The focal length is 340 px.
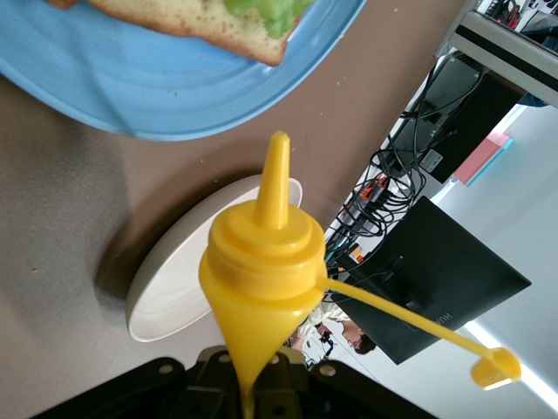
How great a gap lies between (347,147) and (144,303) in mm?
317

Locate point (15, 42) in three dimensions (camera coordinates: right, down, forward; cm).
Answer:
(-7.2, -4.6, 9.1)

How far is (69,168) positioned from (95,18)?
72 millimetres

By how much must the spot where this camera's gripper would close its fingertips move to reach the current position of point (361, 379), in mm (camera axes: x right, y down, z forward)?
(36, -7, -59)

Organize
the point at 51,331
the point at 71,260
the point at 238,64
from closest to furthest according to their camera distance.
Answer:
the point at 238,64 → the point at 71,260 → the point at 51,331

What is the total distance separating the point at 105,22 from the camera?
0.384 ft

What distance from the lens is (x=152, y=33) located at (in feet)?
0.439

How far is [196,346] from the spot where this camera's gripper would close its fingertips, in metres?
0.478

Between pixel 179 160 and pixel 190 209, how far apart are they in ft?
0.185

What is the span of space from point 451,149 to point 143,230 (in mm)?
628

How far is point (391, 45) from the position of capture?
33.9cm

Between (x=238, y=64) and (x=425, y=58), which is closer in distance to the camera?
(x=238, y=64)

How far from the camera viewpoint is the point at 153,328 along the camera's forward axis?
31.5 centimetres

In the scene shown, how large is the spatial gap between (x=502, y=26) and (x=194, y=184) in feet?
1.327

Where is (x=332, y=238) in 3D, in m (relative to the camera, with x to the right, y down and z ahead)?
(0.139, 0.075, 0.912)

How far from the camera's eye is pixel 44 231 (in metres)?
0.170

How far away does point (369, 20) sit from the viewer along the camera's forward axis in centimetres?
27.1

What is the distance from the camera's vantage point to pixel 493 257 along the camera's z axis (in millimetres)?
822

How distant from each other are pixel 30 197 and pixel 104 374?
283 millimetres

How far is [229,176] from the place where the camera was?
0.881ft

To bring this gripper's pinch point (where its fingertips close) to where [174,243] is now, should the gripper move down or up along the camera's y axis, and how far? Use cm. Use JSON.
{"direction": "up", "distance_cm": 3.8}

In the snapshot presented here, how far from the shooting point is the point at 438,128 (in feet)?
1.953

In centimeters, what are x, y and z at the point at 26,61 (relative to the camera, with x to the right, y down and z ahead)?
(-7.2, -4.2, 9.5)

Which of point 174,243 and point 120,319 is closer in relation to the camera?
point 174,243

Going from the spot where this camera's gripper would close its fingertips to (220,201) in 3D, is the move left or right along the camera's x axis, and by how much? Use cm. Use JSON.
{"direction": "left", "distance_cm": 3.1}

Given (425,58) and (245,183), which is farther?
(425,58)

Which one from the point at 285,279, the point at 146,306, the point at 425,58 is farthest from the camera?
the point at 425,58
